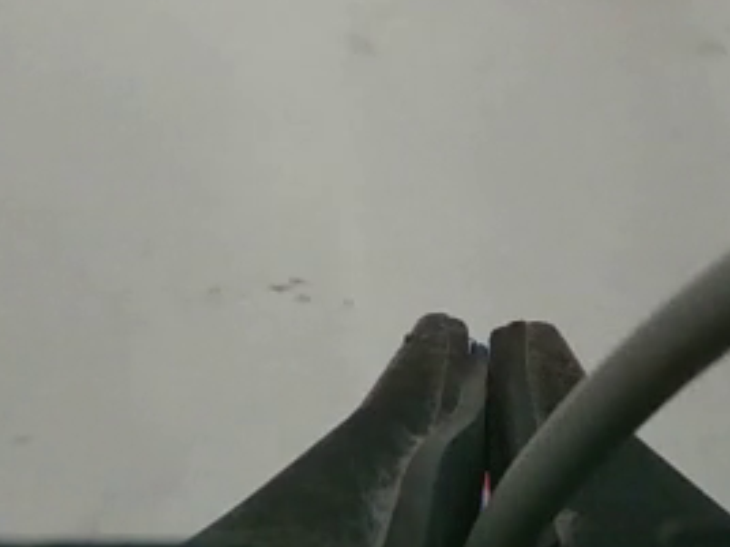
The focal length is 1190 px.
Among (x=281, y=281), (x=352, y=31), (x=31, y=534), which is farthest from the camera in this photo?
(x=352, y=31)

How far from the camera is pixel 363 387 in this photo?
11.53 inches

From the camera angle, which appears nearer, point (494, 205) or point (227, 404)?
point (227, 404)

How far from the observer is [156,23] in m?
0.36

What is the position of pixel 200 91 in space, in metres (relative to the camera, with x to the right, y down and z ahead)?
(-0.046, -0.053, 0.345)

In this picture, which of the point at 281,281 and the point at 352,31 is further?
the point at 352,31

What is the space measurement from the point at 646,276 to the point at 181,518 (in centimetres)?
13.0

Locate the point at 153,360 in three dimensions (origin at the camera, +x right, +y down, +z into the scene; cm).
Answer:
(-5.1, 2.1, 30.0)

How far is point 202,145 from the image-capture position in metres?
0.33

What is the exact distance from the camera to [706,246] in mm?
308

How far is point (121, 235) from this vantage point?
32.0cm

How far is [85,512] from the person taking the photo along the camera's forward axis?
0.923 feet

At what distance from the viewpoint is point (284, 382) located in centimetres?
29.5

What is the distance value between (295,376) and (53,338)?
61mm

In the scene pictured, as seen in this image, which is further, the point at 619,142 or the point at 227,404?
the point at 619,142

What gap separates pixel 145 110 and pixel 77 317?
0.07 meters

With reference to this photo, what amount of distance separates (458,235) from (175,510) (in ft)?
0.33

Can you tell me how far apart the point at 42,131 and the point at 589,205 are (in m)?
0.15

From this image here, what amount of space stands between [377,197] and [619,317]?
7.3 centimetres

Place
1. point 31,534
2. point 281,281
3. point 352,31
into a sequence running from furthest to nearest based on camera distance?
point 352,31 → point 281,281 → point 31,534

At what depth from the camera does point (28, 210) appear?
0.33 m

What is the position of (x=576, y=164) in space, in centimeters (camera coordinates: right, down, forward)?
(5.9, -3.0, 32.4)

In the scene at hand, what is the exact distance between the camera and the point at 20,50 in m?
0.35
